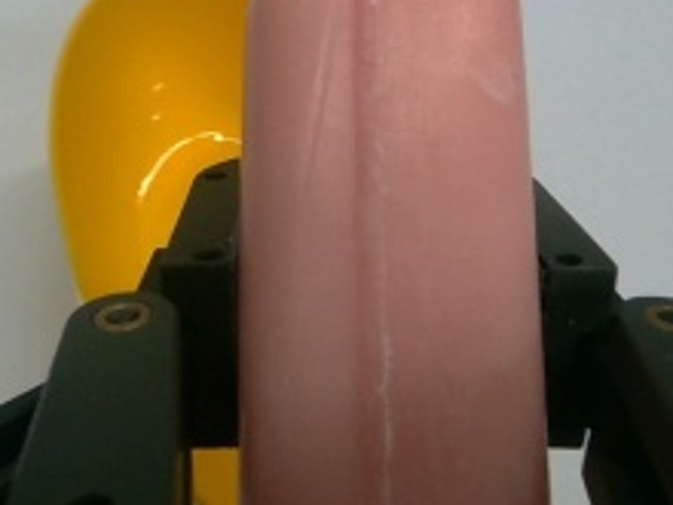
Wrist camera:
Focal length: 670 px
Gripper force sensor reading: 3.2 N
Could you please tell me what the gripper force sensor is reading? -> The gripper force sensor is reading 3.2 N.
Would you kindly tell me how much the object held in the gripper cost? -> Sorry, the photo can't show its price.
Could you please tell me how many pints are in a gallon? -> Eight pints.
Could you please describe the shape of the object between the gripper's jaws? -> Long and roughly cylindrical.
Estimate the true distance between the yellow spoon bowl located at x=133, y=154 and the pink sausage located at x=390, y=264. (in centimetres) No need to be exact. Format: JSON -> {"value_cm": 9}
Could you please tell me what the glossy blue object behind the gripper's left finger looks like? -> It's yellow, not blue, with a smooth, shiny surface.
